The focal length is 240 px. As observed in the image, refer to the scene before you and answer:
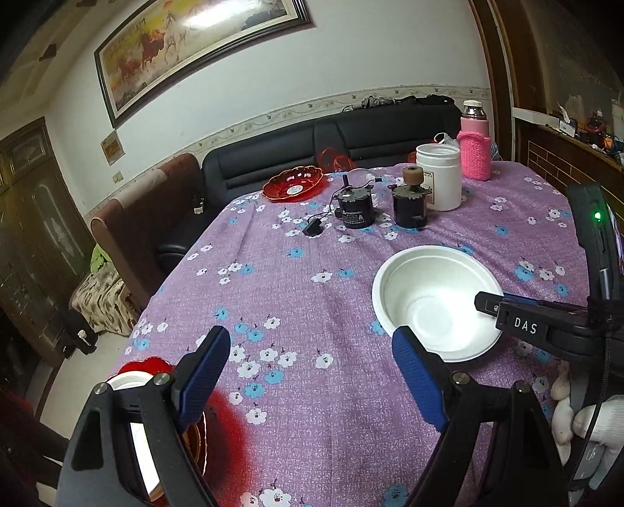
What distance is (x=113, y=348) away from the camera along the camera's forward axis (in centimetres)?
140.2

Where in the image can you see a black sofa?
(332, 144)

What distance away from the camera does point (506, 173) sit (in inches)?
16.89

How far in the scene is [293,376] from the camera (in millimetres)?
224

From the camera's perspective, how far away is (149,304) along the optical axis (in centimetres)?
37.2

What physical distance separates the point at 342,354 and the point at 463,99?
187.8 centimetres

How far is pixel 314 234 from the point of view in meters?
0.418

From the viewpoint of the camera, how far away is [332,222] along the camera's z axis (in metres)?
0.441

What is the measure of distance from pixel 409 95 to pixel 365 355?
1696 mm

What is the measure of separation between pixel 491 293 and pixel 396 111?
55.30 inches

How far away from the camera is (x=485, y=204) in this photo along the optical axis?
359 millimetres

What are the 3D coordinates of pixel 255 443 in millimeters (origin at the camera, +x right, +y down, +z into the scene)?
(-52, 167, 171)

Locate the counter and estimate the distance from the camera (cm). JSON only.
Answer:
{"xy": [304, 296], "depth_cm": 30.6}

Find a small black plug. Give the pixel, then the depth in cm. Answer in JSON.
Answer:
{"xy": [313, 227], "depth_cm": 41.4}

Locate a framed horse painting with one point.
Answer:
[187,47]

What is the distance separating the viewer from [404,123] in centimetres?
117.8

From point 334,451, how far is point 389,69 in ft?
5.972

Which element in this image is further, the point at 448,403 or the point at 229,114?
the point at 229,114

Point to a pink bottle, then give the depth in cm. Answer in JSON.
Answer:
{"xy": [474, 150], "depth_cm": 39.3}

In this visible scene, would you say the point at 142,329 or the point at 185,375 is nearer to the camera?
the point at 185,375

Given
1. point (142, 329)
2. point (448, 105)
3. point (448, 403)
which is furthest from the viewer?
point (448, 105)

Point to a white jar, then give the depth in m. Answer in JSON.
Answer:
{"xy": [439, 176], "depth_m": 0.340}

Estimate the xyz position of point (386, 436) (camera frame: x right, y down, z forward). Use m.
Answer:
(0.062, 0.145, 0.154)
